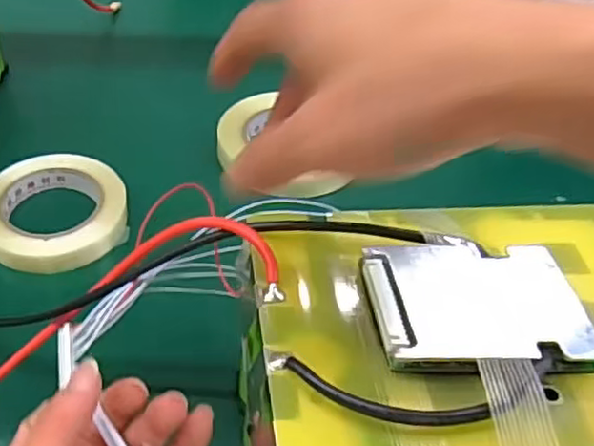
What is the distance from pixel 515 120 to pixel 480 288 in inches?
4.57

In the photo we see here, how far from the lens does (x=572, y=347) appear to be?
27.7cm

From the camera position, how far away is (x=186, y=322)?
0.460 meters

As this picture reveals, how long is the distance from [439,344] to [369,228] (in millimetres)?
72

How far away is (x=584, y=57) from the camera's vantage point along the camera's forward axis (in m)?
0.184

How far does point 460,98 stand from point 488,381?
0.379 ft

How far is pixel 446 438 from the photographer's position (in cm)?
25.1

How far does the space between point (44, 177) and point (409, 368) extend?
0.376 meters

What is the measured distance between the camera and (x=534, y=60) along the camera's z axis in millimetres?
189

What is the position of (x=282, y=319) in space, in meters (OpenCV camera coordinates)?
(-0.008, 0.042, 0.282)

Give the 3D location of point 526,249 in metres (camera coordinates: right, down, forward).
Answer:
(0.096, 0.012, 0.314)

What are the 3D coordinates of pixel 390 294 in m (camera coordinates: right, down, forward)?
(0.036, 0.030, 0.285)

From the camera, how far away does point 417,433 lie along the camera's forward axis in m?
0.252

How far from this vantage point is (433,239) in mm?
313

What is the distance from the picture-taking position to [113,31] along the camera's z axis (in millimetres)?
752

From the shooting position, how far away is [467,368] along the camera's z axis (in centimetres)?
26.8

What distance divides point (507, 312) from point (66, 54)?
59.4cm
